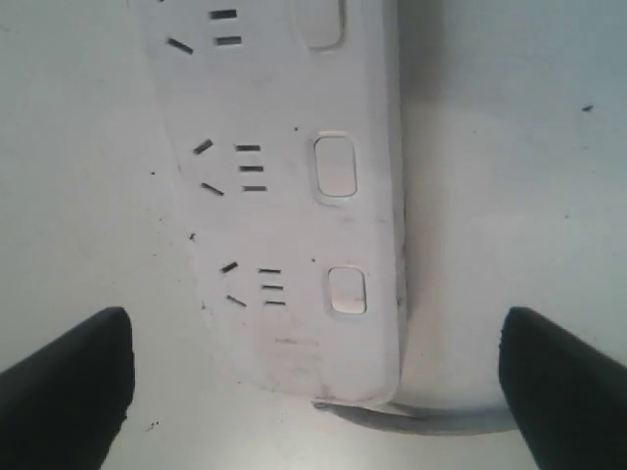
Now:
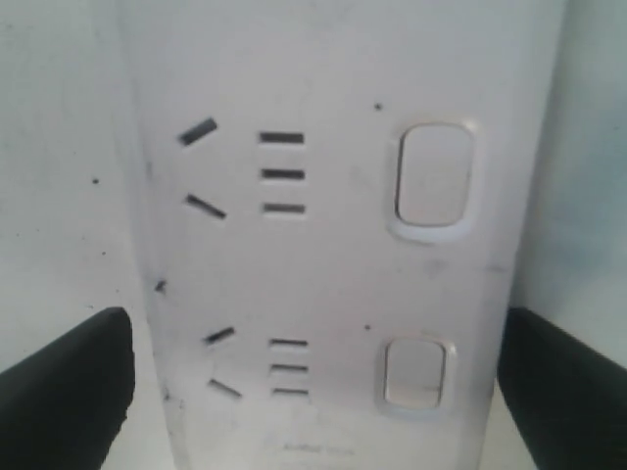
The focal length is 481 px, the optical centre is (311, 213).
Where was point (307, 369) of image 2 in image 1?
[282, 288]
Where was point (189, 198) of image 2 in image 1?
[203, 184]
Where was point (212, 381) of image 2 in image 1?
[228, 297]
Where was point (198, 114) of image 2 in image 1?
[202, 136]
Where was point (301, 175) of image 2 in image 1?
[261, 169]
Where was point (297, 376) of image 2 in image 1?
[277, 293]
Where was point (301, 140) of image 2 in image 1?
[258, 149]
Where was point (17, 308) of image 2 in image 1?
[117, 260]
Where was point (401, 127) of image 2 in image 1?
[311, 140]
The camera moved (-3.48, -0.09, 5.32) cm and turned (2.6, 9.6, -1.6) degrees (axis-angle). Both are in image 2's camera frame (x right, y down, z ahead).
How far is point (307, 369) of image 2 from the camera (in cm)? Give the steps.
Same point in image 1: (282, 288)
Lens distortion: small
Without the rotation = (282, 288) rotated by (-2.6, -9.6, 1.6) degrees = (196, 311)
Shift in x = 196 - 307 = -111 px
Pixels from centre = 196 - 311 = -115 px
Depth = (focal length · move right - pixels from centre · move ahead) / shift = (481 · (-3.48) - (-115) · 5.32) / (-111) = (-1673.88 - (-611.8)) / (-111) = -1062.08 / (-111) = 9.6 cm
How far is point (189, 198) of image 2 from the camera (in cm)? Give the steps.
Same point in image 1: (203, 184)
Lens distortion: small
Without the rotation = (203, 184) rotated by (-2.6, -9.6, 1.6) degrees = (115, 201)
Shift in x = 115 - 189 = -74 px
Pixels from centre = 115 - 311 = -196 px
Depth = (focal length · move right - pixels from centre · move ahead) / shift = (481 · (-3.48) - (-196) · 5.32) / (-74) = (-1673.88 - (-1042.72)) / (-74) = -631.16 / (-74) = 8.5 cm
